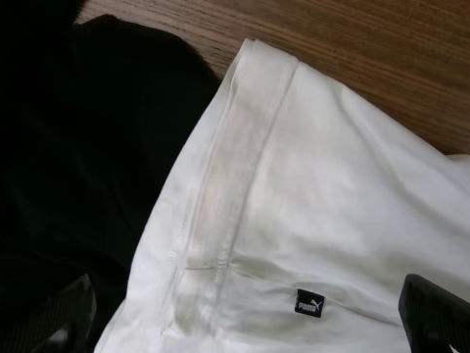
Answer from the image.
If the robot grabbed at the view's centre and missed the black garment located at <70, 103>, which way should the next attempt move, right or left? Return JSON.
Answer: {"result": "left"}
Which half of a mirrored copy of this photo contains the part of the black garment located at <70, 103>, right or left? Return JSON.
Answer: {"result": "right"}
